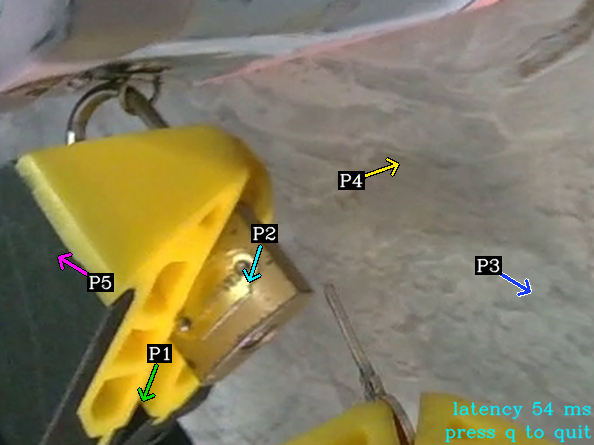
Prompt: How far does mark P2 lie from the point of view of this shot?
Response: approximately 0.146 m

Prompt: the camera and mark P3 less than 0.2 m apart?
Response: yes

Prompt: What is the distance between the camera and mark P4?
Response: approximately 0.157 m

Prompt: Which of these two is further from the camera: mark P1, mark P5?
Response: mark P1

